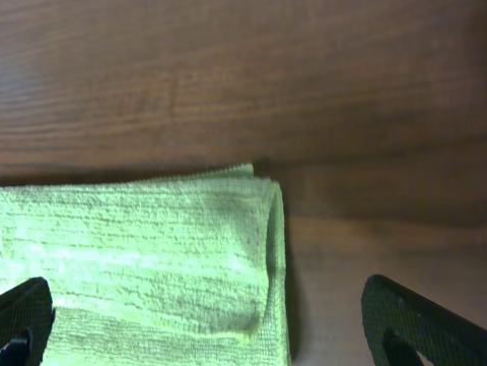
Only counting the approach direction, the green cloth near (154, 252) is forward of the fingertip plane by 68 mm.
Compared with the fingertips, the green cloth sits off to the side by 25 mm to the left.
